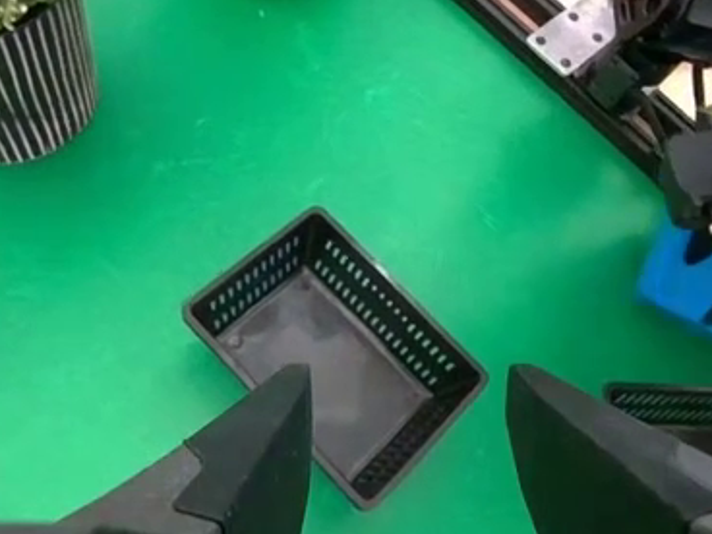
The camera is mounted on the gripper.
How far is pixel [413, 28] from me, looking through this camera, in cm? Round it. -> 57 centimeters.
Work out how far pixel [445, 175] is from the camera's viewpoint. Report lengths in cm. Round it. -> 51 centimeters.
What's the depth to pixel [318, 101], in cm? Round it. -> 51 centimeters.
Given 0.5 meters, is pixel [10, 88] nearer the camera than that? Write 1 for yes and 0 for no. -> 1
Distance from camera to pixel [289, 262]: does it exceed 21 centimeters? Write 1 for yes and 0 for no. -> 1
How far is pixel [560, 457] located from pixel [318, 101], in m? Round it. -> 0.46 meters.
